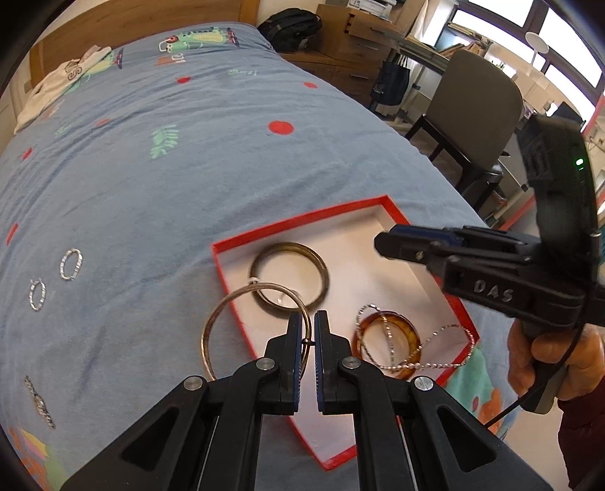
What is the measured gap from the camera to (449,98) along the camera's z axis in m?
0.684

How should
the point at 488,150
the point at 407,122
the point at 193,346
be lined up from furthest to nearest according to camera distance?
the point at 407,122, the point at 488,150, the point at 193,346

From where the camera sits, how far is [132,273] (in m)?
0.183

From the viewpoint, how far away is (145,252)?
7.79 inches

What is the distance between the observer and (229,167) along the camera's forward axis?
0.283 metres

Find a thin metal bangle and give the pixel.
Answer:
(226, 321)

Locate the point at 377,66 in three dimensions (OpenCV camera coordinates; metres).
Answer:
(0.520, -1.412, 1.232)

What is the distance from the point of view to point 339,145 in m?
0.358

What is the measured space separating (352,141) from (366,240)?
21.7cm

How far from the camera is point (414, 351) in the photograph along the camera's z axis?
0.661ft

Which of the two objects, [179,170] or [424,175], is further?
[424,175]

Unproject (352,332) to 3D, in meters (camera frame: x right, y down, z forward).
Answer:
(0.043, 0.071, 0.209)

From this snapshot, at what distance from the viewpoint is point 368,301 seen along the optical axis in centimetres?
22.9

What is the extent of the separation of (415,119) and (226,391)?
2001 mm

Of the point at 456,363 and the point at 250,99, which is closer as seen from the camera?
the point at 456,363

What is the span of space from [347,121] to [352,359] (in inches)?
18.89

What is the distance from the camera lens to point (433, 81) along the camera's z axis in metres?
1.134

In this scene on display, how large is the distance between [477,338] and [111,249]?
0.408 m
